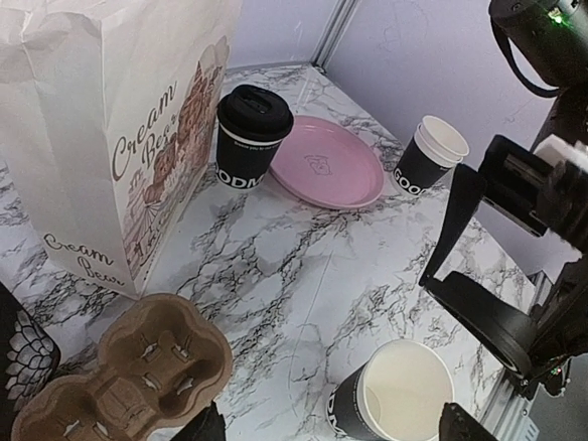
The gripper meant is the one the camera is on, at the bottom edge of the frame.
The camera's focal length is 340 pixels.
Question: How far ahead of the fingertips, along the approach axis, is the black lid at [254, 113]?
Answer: Estimated 0.306 metres.

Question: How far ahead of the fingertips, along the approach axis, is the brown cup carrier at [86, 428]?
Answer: Estimated 0.068 metres.

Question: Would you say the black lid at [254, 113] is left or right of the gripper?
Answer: Left, no doubt.

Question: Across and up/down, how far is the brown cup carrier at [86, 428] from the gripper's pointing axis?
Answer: Shift 0.213 metres left and 0.146 metres down.

